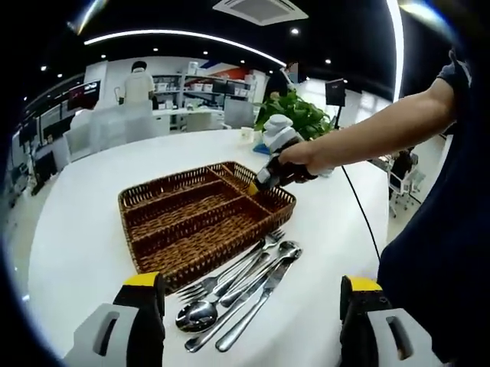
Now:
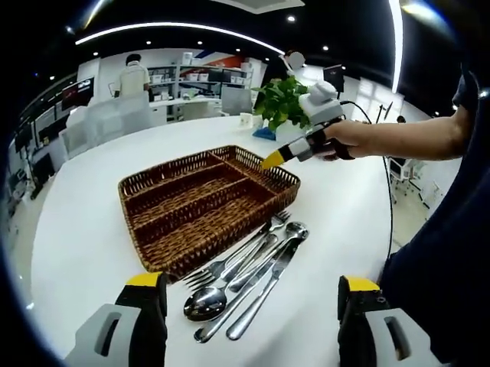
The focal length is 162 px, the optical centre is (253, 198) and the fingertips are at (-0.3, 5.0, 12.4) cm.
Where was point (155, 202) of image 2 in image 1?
[154, 216]
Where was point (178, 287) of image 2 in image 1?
[172, 300]
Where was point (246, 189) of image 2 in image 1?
[242, 207]
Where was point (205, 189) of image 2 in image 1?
[203, 205]
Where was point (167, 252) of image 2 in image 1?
[162, 265]
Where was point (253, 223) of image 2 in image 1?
[246, 242]
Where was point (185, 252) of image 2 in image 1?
[180, 268]
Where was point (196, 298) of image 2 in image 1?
[188, 310]
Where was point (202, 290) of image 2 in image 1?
[194, 304]
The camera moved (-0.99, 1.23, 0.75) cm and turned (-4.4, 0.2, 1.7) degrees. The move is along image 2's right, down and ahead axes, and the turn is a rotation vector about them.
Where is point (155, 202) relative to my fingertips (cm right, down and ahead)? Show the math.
In image 1: (154, 216)
Lens distortion: too large to triangulate
Depth by eye ≈ 28.2 cm
Right of the camera ≈ -19.7 cm
Down from the camera ≈ 1.0 cm
Offset = (right, down, depth) − fingertips = (-19.7, 1.0, 28.2) − (-0.3, 5.0, 12.4) = (-19.4, -4.0, 15.8) cm
Between the fingers? no
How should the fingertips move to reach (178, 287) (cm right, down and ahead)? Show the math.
In image 1: (172, 300)
Lens distortion: too large to triangulate
Depth by eye ≈ 18.0 cm
Right of the camera ≈ -10.3 cm
Down from the camera ≈ 12.3 cm
Offset = (right, down, depth) − fingertips = (-10.3, 12.3, 18.0) − (-0.3, 5.0, 12.4) = (-10.0, 7.3, 5.6) cm
Between the fingers? no
